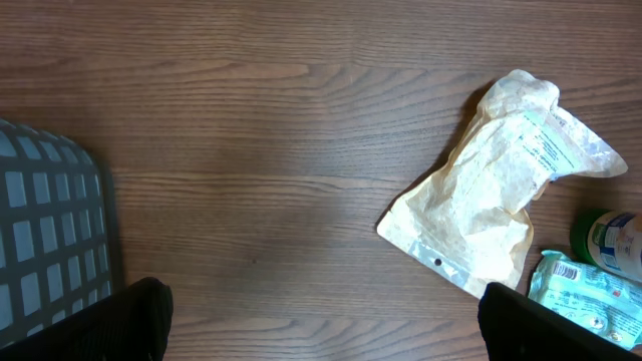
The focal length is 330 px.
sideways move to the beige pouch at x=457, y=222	Right by 13.9 centimetres
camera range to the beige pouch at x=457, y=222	33.1 centimetres
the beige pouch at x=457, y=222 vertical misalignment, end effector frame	Down by 11.1 centimetres
